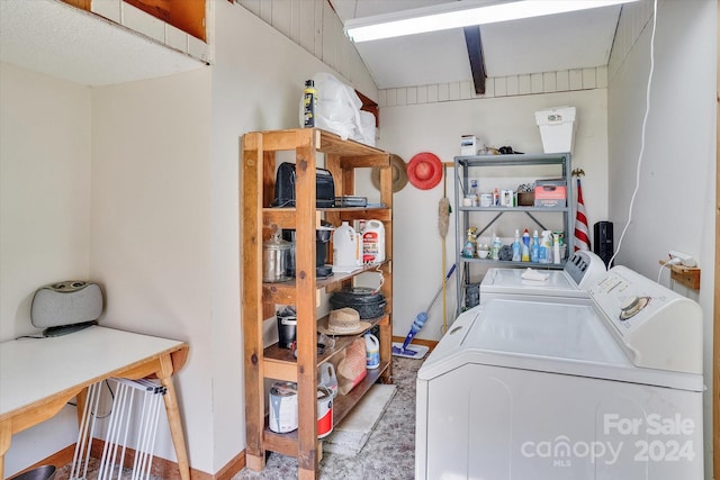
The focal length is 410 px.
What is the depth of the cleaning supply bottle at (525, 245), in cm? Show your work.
Edge pixels: (525, 228), (525, 262)
True size: about 27.0 cm
Size in the image = 262 - 228 = 34 px
Distance = focal length * true size / size in the image = 410 * 27.0 / 34 = 325.6 cm
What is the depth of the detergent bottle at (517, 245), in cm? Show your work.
Edge pixels: (516, 229), (516, 261)
True size: about 25.7 cm
Size in the image = 261 - 229 = 32 px
Distance = focal length * true size / size in the image = 410 * 25.7 / 32 = 329.3 cm
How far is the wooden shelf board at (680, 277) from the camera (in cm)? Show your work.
Edge pixels: (659, 264), (700, 272)
True size: about 16.0 cm
Size in the image = sqrt((700 - 659)^2 + (272 - 264)^2) = 42 px
Distance = focal length * true size / size in the image = 410 * 16.0 / 42 = 156.2 cm
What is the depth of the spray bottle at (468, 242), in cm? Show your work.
Edge pixels: (472, 227), (467, 258)
True size: about 26.3 cm
Size in the image = sqrt((472 - 467)^2 + (258 - 227)^2) = 31 px
Distance = focal length * true size / size in the image = 410 * 26.3 / 31 = 347.8 cm
